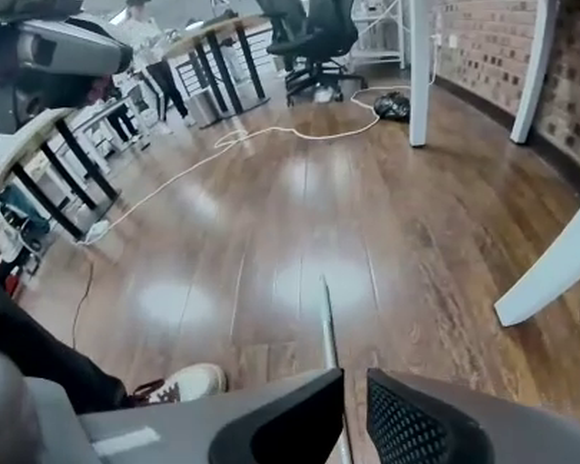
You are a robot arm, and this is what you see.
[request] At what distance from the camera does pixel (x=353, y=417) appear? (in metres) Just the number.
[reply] 0.267
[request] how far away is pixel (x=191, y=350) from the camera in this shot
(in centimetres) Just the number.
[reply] 46.9
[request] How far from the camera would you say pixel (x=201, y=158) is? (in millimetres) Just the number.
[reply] 1300
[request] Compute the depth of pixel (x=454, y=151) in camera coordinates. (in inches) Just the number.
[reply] 25.8
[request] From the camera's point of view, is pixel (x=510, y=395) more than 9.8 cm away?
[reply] Yes
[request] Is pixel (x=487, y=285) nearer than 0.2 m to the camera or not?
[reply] No
